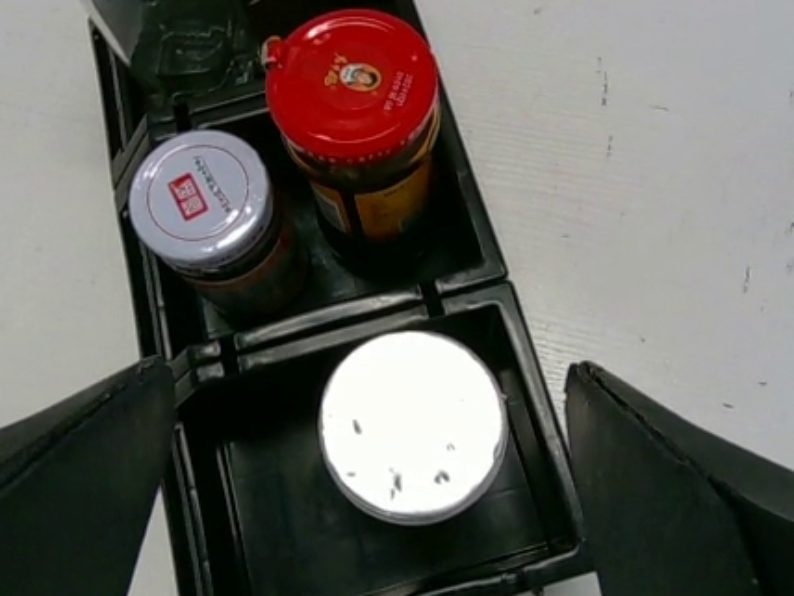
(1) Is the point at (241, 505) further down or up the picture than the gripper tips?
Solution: down
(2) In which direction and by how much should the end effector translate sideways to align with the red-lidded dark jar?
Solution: left: 1.3 cm
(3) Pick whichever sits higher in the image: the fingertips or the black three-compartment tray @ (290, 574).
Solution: the fingertips
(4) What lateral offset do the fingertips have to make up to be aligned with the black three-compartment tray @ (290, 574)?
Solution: left: 4.6 cm
